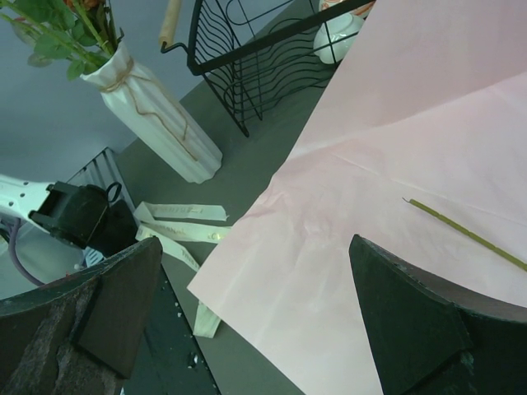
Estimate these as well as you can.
The approach depth from the fingertips to the green stem at 502,253 is about 8.4 cm.
The arm's lateral step to align the jaws with the vase at 132,92 is 16.5 cm left.
Depth-wise, along the approach, the vase at 132,92 lies in front of the fingers by 29.5 cm.
The fingertips would come level with the pink paper at 420,115 after a forward move of 29.1 cm.
The lateral move that lines the hand up with the pink paper at 420,115 is 22.0 cm right.
